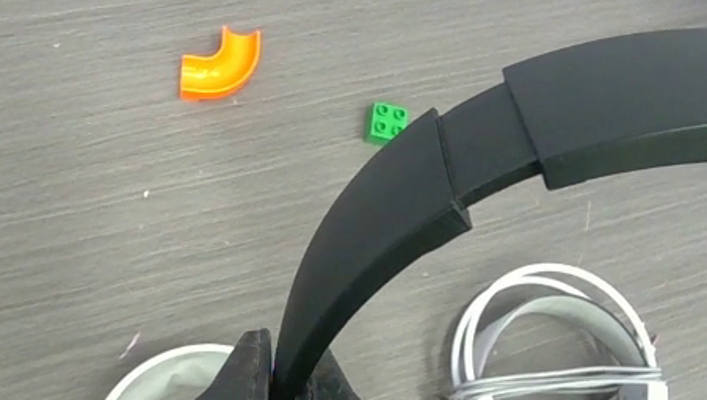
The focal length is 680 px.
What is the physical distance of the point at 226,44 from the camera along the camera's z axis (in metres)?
0.585

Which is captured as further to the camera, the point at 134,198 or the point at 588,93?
the point at 134,198

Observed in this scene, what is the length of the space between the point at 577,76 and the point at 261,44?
54.6 centimetres

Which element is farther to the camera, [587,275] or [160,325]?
[587,275]

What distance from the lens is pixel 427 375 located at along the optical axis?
57.4 cm

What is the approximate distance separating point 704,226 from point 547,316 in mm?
206

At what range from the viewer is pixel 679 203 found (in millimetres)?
705

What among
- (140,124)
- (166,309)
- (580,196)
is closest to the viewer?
(166,309)

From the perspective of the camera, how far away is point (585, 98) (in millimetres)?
89

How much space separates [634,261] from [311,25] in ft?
1.238

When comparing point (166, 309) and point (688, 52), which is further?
point (166, 309)

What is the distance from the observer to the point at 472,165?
0.090 m

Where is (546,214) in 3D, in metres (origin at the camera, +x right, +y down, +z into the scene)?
(0.178, 0.015, 0.654)

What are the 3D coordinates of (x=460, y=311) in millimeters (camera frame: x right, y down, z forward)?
(92, 98, 600)

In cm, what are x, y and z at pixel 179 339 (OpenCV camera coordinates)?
(-13.8, 11.0, 51.9)

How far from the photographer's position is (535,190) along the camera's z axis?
65.7cm

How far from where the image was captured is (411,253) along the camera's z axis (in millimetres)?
91

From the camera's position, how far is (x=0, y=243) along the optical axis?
498 millimetres

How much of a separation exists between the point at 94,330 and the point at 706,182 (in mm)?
609

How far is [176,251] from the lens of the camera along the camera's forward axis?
0.538 meters

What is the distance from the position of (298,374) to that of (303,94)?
0.524m

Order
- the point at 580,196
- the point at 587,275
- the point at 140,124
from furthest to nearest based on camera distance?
the point at 580,196 > the point at 587,275 > the point at 140,124

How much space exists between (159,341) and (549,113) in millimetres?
477
